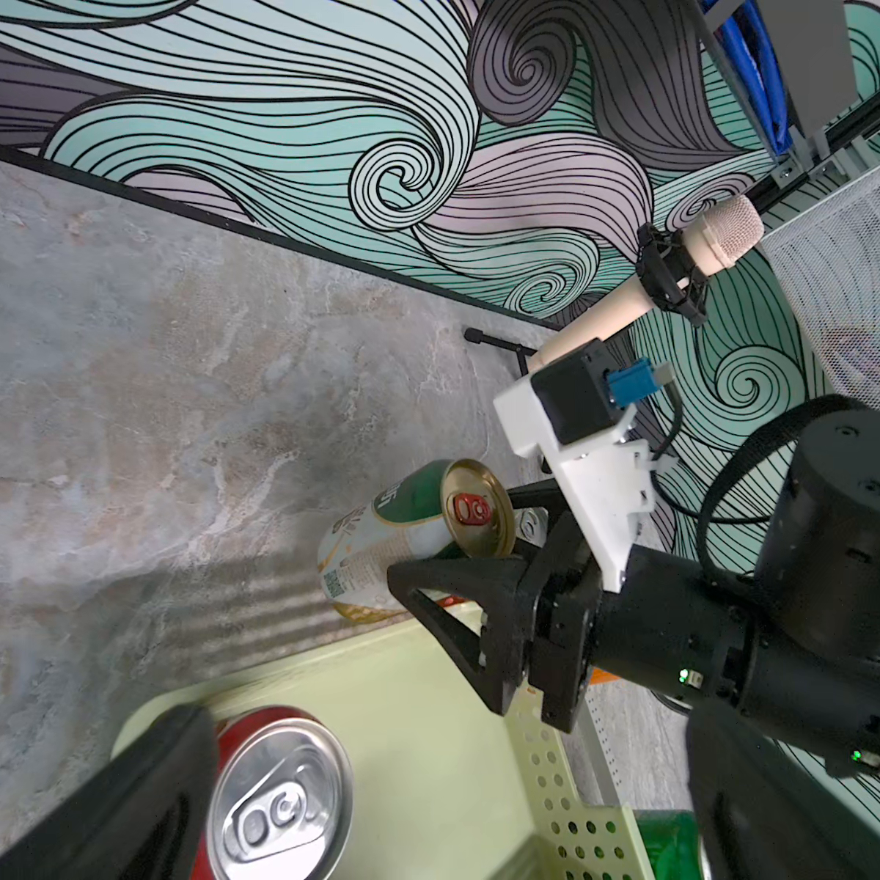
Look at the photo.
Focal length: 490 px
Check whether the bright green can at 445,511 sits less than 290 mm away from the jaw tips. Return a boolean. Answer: true
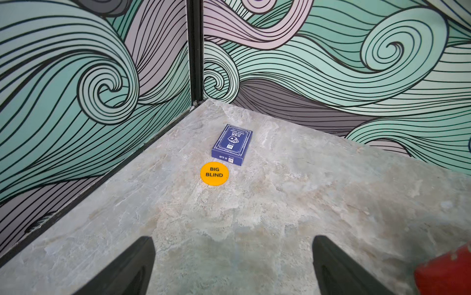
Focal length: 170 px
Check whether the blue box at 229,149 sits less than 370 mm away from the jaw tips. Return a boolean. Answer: true
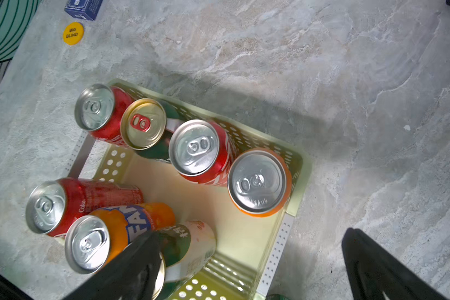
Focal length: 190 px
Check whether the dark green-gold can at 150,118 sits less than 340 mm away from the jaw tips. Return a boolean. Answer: true
